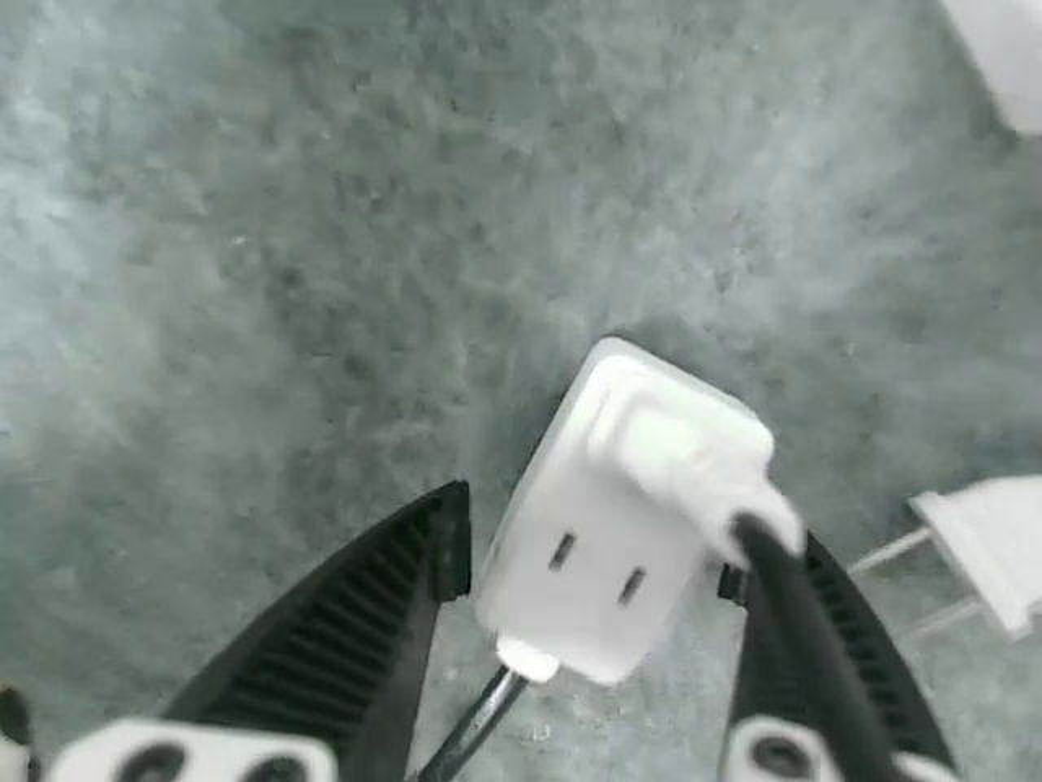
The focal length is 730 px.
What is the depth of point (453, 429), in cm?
12.9
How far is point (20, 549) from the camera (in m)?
0.14
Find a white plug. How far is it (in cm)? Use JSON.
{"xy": [648, 456], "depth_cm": 9.9}
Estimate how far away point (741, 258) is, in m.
0.12
